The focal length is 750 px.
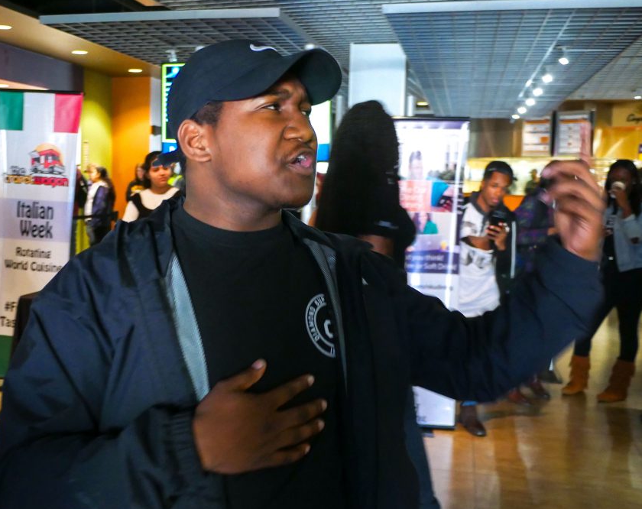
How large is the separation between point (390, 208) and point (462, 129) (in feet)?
8.10

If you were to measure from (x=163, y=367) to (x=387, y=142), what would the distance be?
1702mm

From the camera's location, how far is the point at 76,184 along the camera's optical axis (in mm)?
5959

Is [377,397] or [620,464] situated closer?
[377,397]

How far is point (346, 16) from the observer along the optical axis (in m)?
5.62

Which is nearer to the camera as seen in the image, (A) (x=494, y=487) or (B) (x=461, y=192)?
(A) (x=494, y=487)

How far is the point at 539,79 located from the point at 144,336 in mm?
8804

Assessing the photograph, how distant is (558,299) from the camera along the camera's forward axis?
131cm

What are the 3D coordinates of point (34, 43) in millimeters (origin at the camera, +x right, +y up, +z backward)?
(-4692, 3455, -12223)

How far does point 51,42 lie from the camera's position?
1207cm

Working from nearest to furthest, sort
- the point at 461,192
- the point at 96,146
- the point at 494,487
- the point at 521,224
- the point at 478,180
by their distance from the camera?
the point at 494,487 → the point at 461,192 → the point at 521,224 → the point at 96,146 → the point at 478,180

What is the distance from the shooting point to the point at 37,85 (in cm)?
1339

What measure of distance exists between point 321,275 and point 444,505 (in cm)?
286

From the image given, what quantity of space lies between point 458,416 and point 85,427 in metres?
4.48

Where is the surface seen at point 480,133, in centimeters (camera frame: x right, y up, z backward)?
(467, 355, -2204)

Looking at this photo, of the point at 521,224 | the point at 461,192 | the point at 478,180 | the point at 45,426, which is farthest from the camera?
the point at 478,180

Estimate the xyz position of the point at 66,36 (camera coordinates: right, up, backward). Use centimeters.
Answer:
(-384, 329, -1128)

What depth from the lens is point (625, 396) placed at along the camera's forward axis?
5801mm

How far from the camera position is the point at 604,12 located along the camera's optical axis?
4.68m

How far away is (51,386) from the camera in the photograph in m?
1.10

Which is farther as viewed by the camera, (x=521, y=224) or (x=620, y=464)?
(x=521, y=224)

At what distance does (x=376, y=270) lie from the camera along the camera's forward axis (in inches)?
57.0

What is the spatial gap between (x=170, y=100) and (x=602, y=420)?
4.72 meters
